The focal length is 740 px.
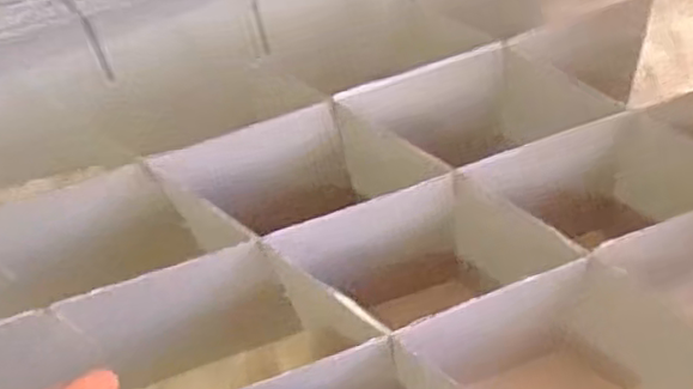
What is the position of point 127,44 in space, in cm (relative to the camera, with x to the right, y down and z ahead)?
(-15.3, -10.5, 56.3)

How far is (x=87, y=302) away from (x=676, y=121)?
37.0cm

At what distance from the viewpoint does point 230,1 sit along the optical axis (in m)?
0.54

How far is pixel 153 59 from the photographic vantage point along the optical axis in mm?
578

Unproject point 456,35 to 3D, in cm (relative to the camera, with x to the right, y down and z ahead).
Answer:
(8.6, -12.1, 57.2)

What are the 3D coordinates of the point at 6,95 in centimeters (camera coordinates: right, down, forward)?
(-24.3, -7.0, 58.0)

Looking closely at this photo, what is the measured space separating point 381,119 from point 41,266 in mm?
238

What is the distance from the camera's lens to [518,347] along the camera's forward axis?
17.75 inches

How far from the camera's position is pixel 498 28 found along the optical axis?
566mm

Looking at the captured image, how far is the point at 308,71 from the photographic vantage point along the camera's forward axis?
587 millimetres

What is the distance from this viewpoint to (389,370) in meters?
0.41

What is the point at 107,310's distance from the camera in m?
0.44

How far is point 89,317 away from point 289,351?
14.3 cm

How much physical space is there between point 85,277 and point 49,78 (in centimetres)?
16.0

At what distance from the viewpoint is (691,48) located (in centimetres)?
60.0

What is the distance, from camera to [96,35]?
0.55 m
